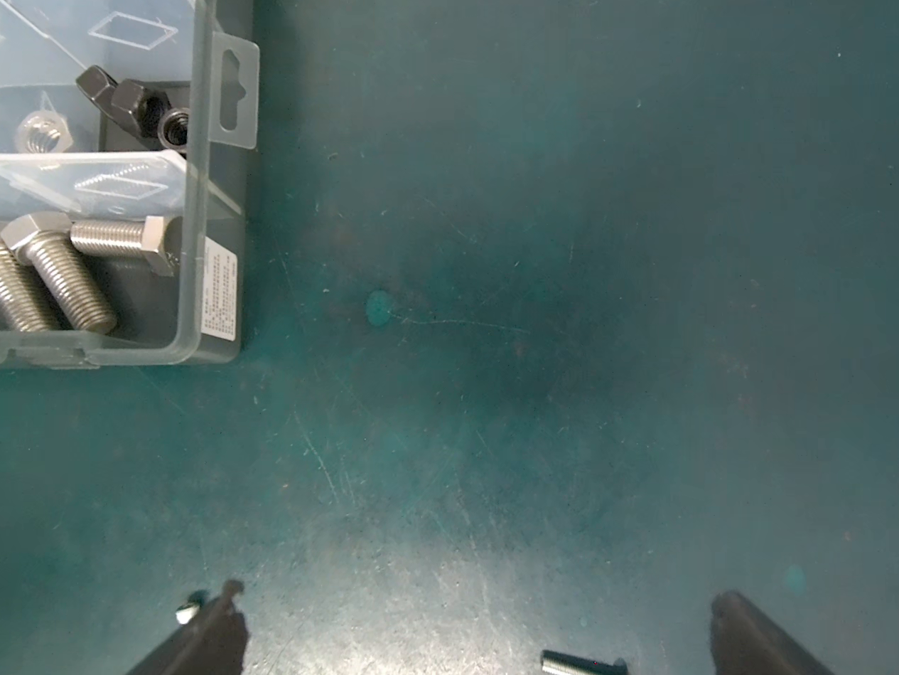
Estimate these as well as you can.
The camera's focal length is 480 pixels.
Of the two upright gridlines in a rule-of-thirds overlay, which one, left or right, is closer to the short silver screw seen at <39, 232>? left
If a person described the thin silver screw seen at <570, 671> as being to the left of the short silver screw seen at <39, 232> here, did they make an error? yes
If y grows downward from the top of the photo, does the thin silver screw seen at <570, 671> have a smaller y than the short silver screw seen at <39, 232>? no
